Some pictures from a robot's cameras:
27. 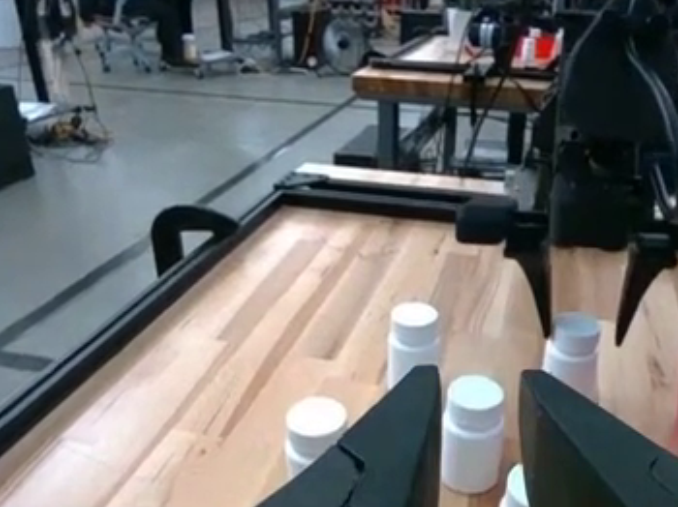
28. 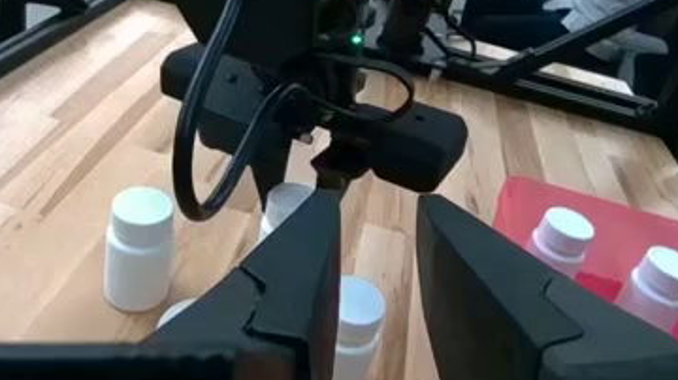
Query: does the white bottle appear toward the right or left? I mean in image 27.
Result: right
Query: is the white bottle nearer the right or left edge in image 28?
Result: left
